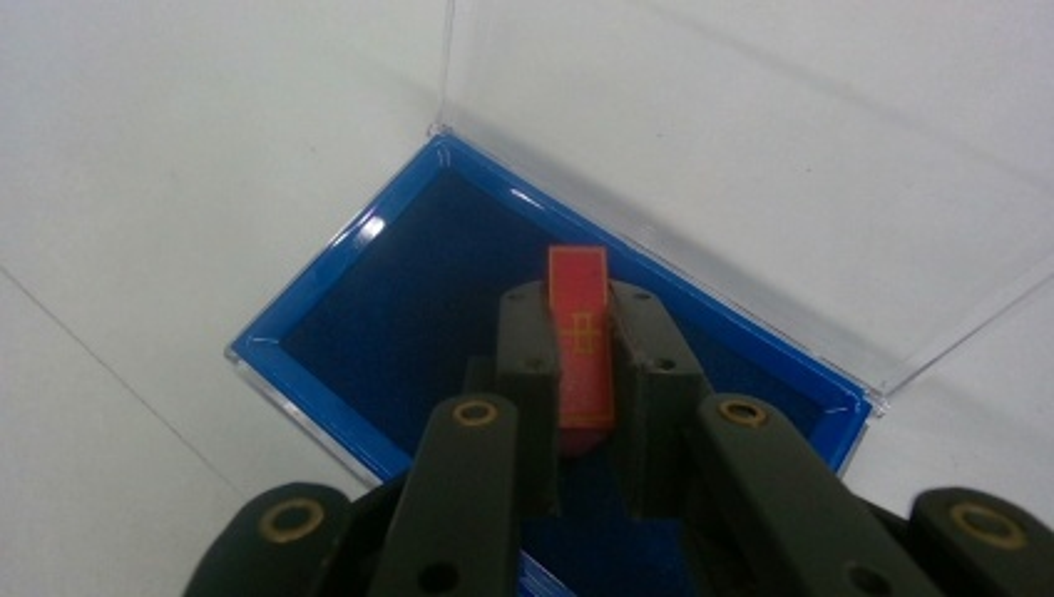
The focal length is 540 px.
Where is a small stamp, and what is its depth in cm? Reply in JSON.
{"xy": [577, 332], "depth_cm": 9.4}
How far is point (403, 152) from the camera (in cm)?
17.5
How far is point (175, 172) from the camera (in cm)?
17.5
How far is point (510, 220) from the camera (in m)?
0.15
